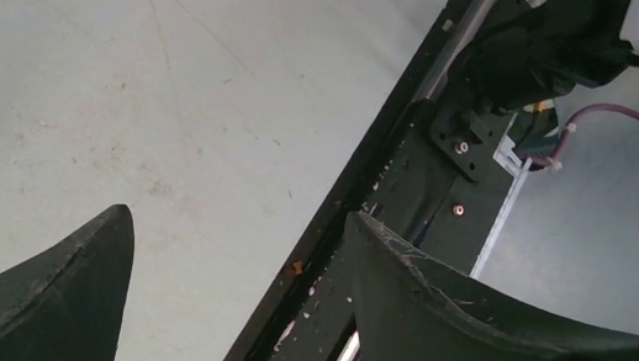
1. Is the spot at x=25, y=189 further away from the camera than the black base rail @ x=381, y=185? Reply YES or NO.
NO
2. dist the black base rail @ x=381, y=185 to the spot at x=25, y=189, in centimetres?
26.7cm
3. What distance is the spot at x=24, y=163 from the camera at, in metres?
0.301m
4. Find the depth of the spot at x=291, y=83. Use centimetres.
40.9cm
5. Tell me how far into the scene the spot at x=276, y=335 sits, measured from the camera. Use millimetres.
378mm
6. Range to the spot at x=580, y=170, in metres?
0.572m
